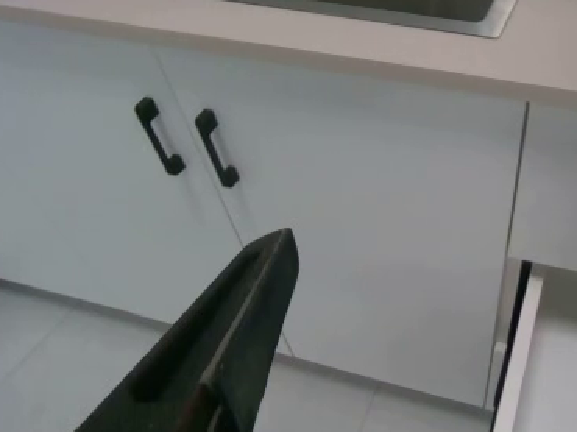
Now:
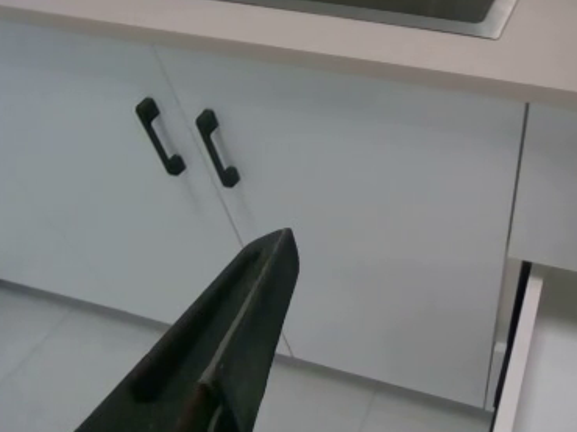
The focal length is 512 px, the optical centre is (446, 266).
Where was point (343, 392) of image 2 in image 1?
[344, 392]
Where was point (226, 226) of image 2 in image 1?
[226, 227]
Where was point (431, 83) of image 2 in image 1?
[431, 83]
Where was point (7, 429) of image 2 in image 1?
[7, 429]
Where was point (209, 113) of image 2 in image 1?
[208, 112]
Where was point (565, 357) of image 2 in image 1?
[565, 357]
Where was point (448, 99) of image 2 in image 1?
[448, 98]
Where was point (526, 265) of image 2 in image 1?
[526, 265]
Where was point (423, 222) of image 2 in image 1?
[423, 222]
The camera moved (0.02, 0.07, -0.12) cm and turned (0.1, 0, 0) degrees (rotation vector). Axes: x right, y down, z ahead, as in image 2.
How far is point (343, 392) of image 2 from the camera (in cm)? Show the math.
In image 1: (344, 392)
Lens distortion: small
With the camera's turn undone = (344, 392) rotated by (-0.1, 0, 0) degrees = (344, 393)
Shift in x = 344 - 343 = 1 px, too small to triangulate
Estimated depth ≈ 111.2 cm
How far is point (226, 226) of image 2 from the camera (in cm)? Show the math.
In image 1: (226, 227)
Lens distortion: small
With the camera's turn undone = (226, 227) rotated by (-0.1, 0, 0) degrees = (226, 228)
Shift in y = 228 - 226 = 2 px, too small to triangulate
Estimated depth ≈ 74.7 cm
